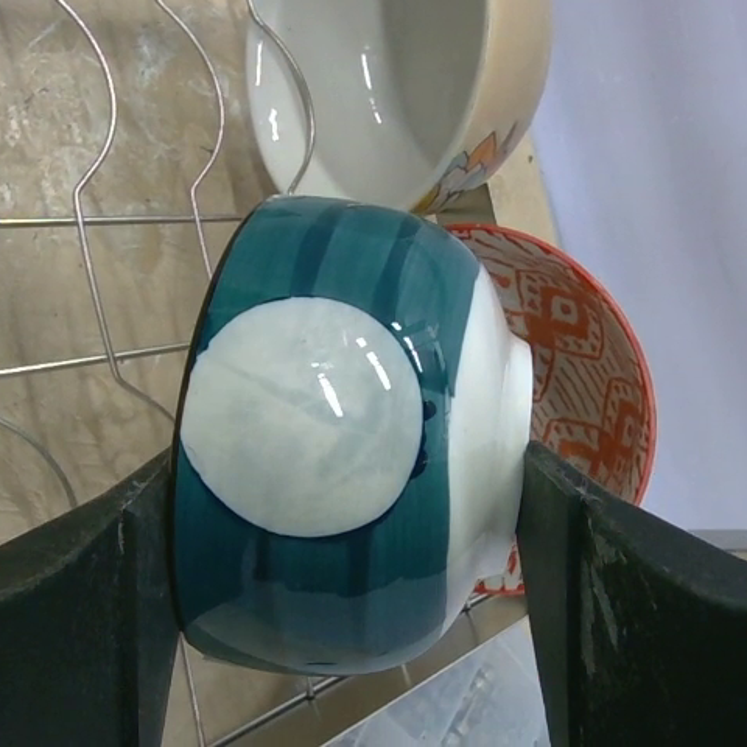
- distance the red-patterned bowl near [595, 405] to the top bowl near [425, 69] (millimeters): 124
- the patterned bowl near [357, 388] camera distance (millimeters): 116
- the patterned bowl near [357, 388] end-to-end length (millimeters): 93
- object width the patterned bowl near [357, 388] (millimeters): 66
